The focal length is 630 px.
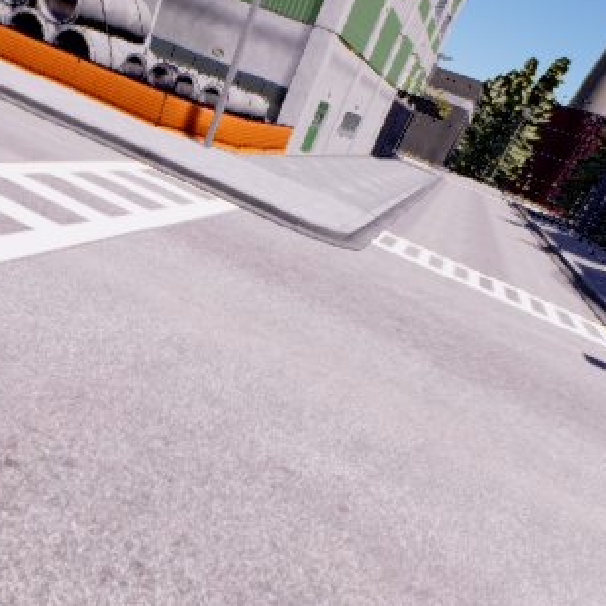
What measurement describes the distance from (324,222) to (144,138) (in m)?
5.58

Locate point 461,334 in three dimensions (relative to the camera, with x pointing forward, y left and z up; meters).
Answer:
(11.98, -2.74, -0.60)

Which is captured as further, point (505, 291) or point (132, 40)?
point (132, 40)

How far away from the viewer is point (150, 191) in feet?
41.6

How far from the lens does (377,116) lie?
160ft

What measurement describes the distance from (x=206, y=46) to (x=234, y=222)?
718 inches

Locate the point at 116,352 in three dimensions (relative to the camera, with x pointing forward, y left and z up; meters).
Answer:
(5.90, 1.84, -0.48)

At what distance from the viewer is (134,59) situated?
2335cm

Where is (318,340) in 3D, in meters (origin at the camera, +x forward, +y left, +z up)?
(8.59, -0.15, -0.52)

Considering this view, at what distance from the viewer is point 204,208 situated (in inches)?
518

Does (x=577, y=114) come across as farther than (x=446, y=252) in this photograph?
Yes

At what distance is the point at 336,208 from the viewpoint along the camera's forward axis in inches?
724

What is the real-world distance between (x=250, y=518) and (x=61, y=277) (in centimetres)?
395

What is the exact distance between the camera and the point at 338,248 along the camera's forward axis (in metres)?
14.8

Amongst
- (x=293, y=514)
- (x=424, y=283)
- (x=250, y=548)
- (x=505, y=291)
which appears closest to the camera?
(x=250, y=548)

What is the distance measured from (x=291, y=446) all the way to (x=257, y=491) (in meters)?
0.91

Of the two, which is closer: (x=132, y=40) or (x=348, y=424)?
(x=348, y=424)

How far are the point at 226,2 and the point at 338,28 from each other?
5037 millimetres

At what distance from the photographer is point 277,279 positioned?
10.5m

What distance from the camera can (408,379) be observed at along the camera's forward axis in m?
8.63

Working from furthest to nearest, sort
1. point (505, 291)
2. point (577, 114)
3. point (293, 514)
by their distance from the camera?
1. point (577, 114)
2. point (505, 291)
3. point (293, 514)

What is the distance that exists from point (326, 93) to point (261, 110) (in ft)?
17.3

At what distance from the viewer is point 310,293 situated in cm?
1052
